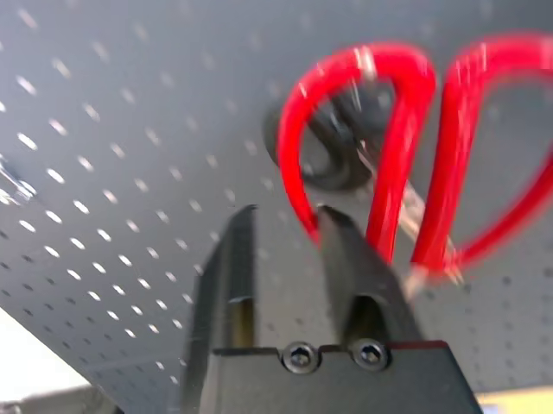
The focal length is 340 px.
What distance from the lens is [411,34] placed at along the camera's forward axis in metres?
0.19

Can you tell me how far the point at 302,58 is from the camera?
19.8 centimetres

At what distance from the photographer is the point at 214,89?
214 mm

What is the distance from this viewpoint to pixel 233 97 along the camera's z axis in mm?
216

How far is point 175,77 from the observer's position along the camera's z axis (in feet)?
0.70

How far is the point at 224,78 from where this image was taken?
0.689 ft

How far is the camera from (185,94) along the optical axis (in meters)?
0.22

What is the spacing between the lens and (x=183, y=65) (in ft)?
0.68
